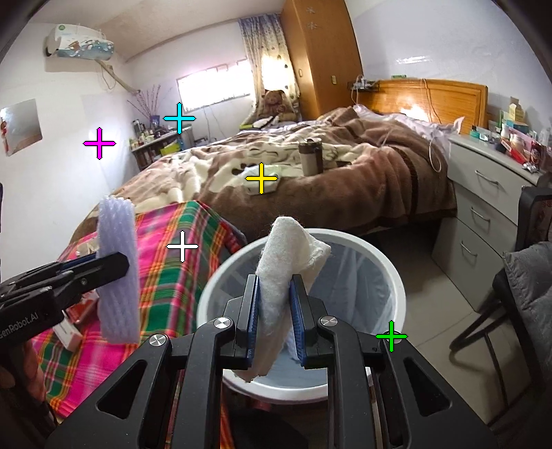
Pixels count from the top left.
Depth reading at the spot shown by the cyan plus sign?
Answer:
235.5 centimetres.
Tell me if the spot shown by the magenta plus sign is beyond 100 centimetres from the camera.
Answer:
Yes.
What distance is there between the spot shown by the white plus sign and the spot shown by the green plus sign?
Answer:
36.6 centimetres.
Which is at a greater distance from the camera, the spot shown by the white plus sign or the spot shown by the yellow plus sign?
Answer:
The spot shown by the yellow plus sign.
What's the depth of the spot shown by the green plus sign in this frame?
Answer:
6.3 centimetres.
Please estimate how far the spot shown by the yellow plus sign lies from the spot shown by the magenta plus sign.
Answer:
201.9 centimetres.
